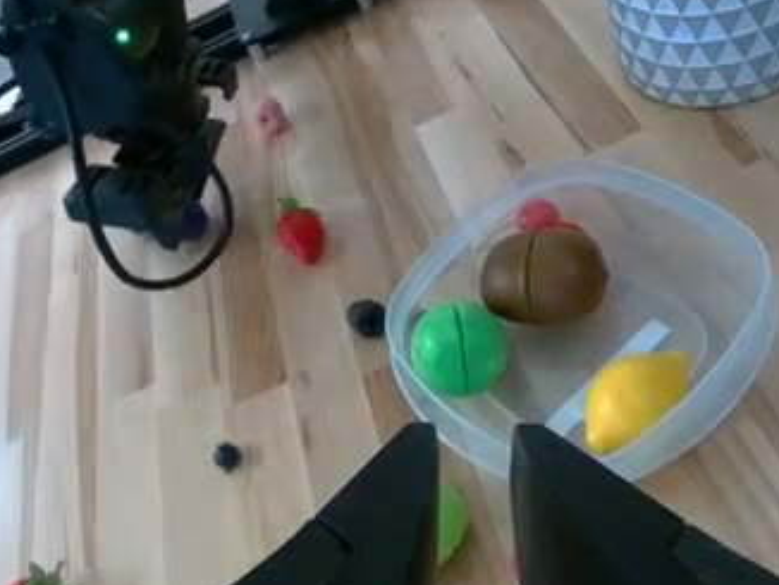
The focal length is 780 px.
### distance from fingertips to the green ball at pixel (462, 335)?
[A] 26.5 centimeters
[B] 45.8 centimeters
[C] 78.9 centimeters
A

